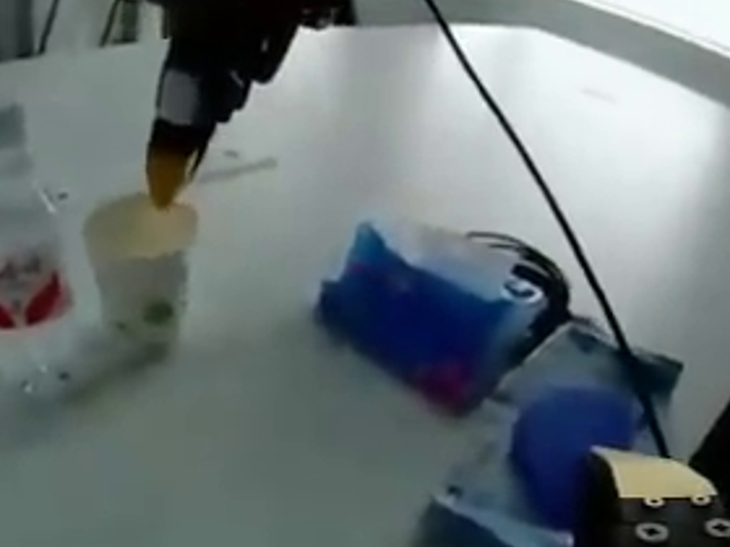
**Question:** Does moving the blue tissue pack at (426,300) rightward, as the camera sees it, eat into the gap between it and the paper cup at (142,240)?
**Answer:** No

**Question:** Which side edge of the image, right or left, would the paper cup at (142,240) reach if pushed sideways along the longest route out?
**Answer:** Right

